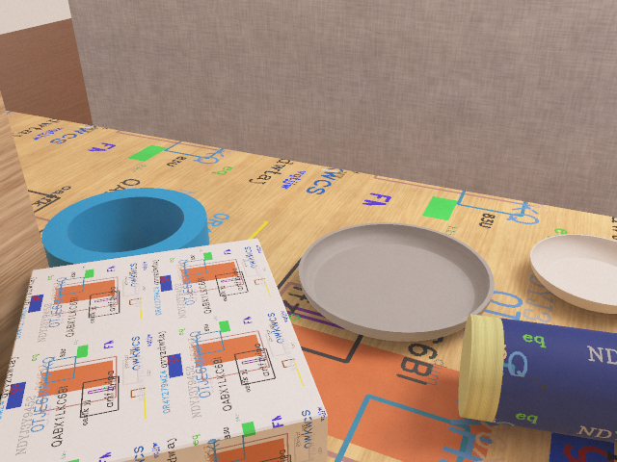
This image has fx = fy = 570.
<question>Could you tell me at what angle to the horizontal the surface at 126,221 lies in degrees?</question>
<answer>90</answer>
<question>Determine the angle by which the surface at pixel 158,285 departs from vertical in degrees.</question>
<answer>90</answer>
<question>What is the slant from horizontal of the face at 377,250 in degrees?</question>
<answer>0</answer>
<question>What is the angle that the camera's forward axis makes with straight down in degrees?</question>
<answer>60</answer>
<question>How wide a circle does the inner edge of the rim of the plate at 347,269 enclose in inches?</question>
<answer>5</answer>
